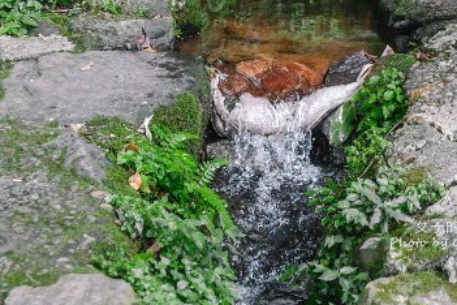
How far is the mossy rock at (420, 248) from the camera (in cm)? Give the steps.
Edges: (385, 251), (449, 251)
Physical size ≈ 28.8 cm
Apparent size = 449 - 385 = 64 px
Focal length ≈ 760 px
Distance from the camera = focal length * physical size / apparent size = 760 * 28.8 / 64 = 342.0 cm
